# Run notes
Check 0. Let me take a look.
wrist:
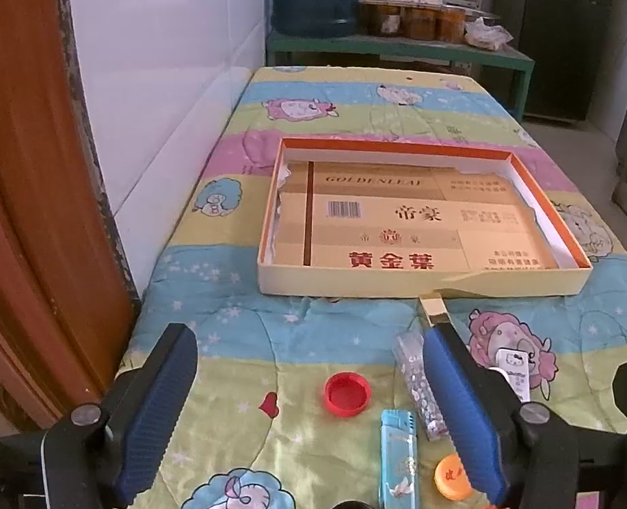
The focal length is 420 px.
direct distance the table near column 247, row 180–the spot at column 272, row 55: 77 cm
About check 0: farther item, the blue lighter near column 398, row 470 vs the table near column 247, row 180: the table
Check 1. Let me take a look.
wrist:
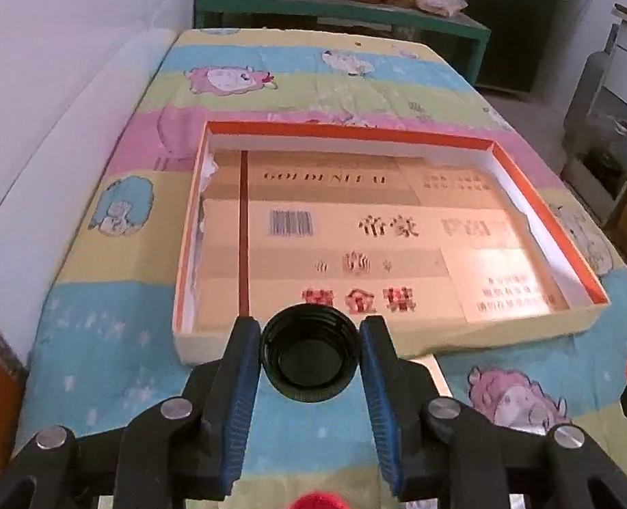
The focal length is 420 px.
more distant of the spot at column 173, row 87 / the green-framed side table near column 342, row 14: the green-framed side table near column 342, row 14
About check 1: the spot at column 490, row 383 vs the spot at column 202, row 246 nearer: the spot at column 490, row 383
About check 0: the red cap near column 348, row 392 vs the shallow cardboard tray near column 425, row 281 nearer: the red cap
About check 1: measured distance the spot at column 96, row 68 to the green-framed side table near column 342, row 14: 81 cm
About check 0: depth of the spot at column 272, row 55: 109 cm
